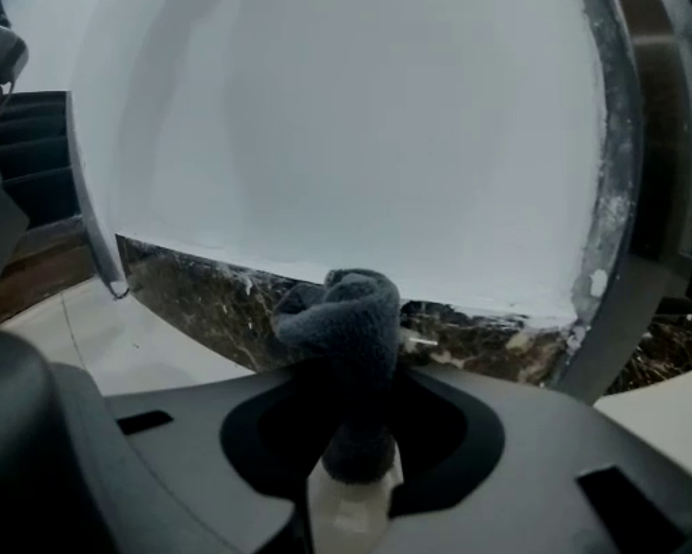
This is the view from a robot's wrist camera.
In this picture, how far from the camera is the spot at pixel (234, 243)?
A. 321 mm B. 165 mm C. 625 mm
B.
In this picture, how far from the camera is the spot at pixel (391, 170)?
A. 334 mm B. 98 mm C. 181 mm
B.
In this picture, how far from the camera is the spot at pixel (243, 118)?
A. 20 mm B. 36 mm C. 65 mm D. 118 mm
D.
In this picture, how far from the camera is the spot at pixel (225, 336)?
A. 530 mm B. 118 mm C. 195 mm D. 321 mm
C.
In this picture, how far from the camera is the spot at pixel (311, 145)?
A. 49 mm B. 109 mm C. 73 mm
B.
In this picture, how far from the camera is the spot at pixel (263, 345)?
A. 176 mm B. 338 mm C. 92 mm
A.
